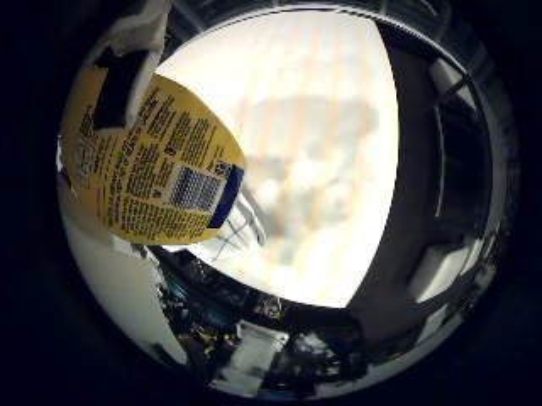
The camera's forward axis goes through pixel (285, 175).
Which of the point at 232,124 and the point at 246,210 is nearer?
the point at 246,210

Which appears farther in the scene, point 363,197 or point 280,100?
point 280,100

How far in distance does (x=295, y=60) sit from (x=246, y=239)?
0.43 m

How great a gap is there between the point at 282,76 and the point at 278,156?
201 mm

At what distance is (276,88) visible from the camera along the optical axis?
268 mm

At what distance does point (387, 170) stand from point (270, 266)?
31.0 centimetres

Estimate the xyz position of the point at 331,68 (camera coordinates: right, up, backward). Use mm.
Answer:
(106, 244, -250)

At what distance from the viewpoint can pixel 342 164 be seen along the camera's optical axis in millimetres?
225

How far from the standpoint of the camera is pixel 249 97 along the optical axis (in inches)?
11.00

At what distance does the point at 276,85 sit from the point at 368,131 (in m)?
0.23

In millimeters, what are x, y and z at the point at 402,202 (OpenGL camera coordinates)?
(776, -229, -655)

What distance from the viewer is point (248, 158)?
0.26 m

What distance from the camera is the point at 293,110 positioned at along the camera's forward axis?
254 millimetres

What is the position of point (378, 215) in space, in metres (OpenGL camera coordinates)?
(0.174, -0.091, -0.202)

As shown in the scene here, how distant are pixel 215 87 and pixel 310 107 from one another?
0.30 meters

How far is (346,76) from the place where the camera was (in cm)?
24.1

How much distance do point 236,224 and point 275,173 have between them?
0.12 meters

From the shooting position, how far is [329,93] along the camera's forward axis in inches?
9.61

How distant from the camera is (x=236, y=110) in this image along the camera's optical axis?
0.28 meters

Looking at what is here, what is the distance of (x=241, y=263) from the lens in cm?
24.1

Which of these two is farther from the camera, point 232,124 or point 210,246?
point 232,124
